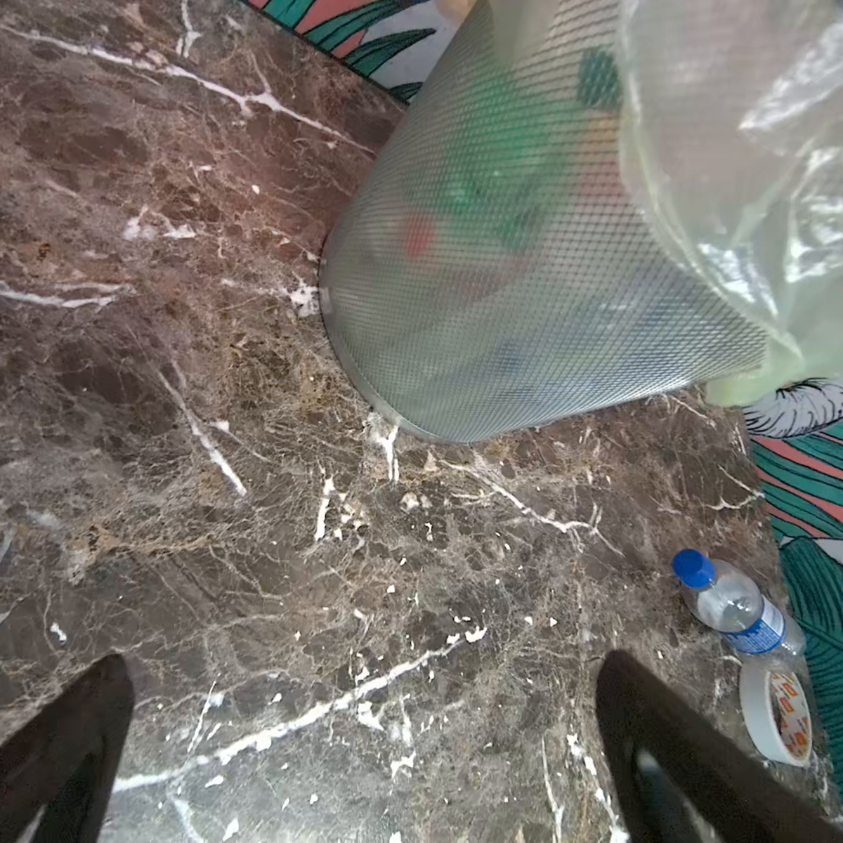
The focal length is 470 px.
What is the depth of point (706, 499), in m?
0.573
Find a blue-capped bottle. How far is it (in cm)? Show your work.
Location: (727, 601)
Edges: (674, 557), (794, 656)
Apparent size = sqrt((794 - 674)^2 + (656 - 557)^2) = 156 px
Real size: about 14.4 cm
Depth = focal length * real size / apparent size = 470 * 14.4 / 156 = 43.4 cm
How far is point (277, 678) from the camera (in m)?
0.268
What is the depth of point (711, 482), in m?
0.592
